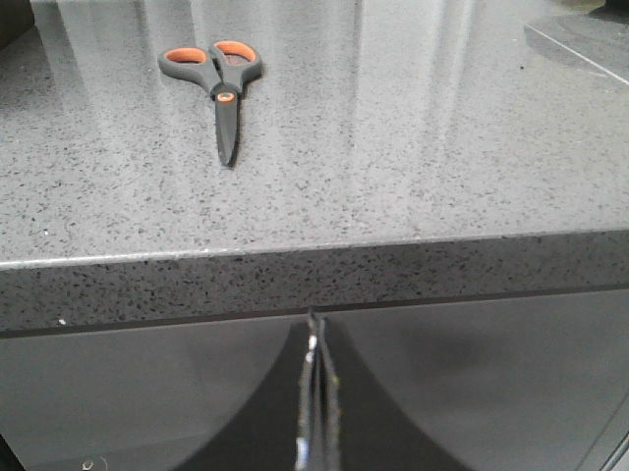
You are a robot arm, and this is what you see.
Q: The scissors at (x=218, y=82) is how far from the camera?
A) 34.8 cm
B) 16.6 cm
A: A
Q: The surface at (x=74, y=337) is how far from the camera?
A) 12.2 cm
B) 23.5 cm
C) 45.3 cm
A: B
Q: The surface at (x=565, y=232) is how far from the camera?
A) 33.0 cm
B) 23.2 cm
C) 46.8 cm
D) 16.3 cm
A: B
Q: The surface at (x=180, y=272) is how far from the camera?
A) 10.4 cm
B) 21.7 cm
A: B
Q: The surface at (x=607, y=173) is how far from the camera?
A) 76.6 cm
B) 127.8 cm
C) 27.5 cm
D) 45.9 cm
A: C
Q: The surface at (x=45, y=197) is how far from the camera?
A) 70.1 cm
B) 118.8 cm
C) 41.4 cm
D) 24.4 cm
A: D
